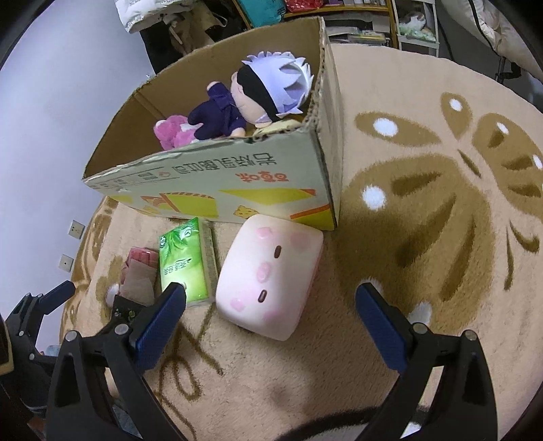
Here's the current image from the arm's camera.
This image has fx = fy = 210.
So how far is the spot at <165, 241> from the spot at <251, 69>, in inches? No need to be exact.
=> about 7in
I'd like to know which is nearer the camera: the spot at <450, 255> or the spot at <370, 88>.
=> the spot at <450, 255>
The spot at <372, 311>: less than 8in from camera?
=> yes
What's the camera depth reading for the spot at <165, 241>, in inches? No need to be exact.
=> about 7in
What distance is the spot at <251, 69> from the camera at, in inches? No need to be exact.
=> about 5in
